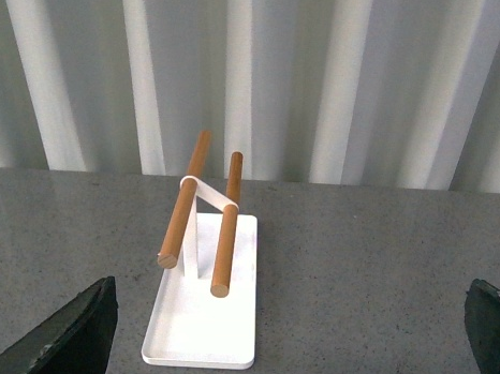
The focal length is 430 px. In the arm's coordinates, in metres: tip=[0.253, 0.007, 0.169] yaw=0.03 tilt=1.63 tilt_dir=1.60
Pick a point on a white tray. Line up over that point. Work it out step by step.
White tray: pixel (197, 328)
Where the gripper would land: below the image
Offset right in the image ≈ -0.053 m
Offset up in the image ≈ 0.254 m
Image right, in the arm's axes = (cos(yaw), sin(yaw)) = (cos(0.03), sin(0.03)) = (1.000, 0.030)
Image up, in the arm's axes = (-sin(yaw), cos(yaw)) = (-0.030, 1.000)
Move = offset right × image right + offset up × image up = -0.053 × (1.000, 0.030) + 0.254 × (-0.030, 1.000) = (-0.061, 0.252) m
Goal = tip + move = (0.253, 0.007) + (-0.061, 0.252) = (0.192, 0.259) m
Length of the move = √((-0.061)² + 0.252²) = 0.259 m
Already lined up (within 0.02 m)? 0.259 ≥ 0.02, so no
